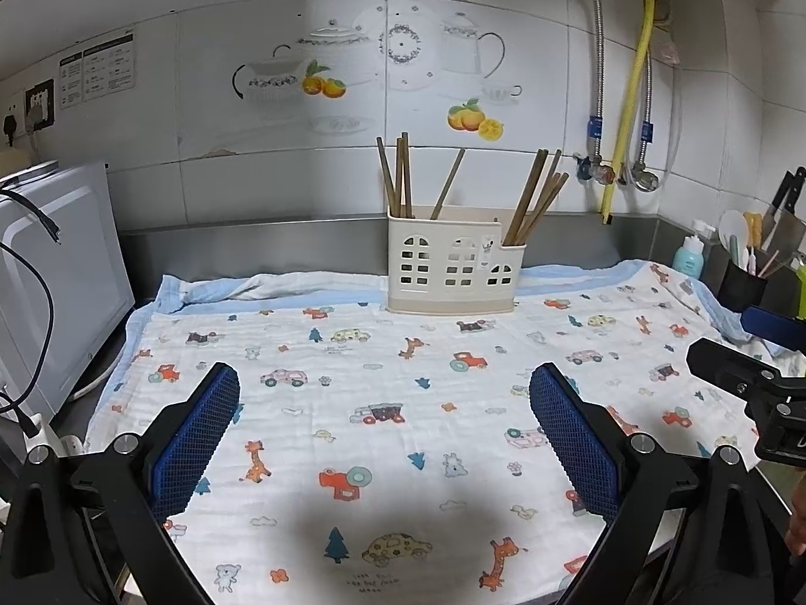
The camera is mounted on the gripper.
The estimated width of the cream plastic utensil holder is 7.5 inches.
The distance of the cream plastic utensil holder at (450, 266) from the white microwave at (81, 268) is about 19.7 inches.
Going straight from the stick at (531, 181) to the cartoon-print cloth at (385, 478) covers 14.7 inches.
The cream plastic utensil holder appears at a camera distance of 19.1 inches.
